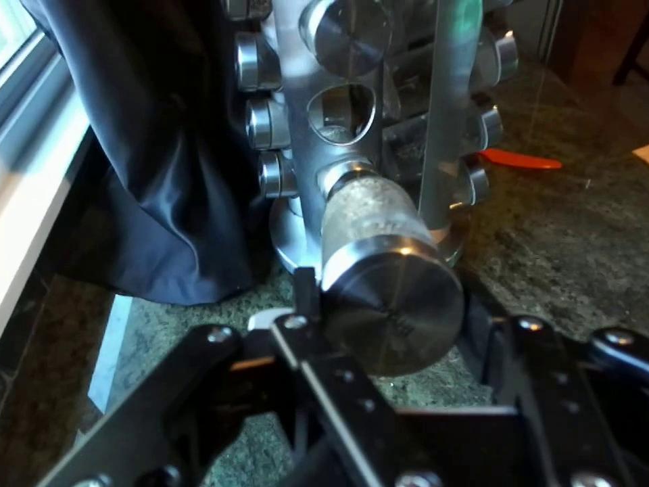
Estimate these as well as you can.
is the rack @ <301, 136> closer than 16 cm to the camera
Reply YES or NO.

NO.

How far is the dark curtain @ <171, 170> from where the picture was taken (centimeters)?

Approx. 47.4 cm.

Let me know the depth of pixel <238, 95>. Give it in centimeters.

Approx. 50.8 cm.

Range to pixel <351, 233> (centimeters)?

Approx. 16.9 cm.

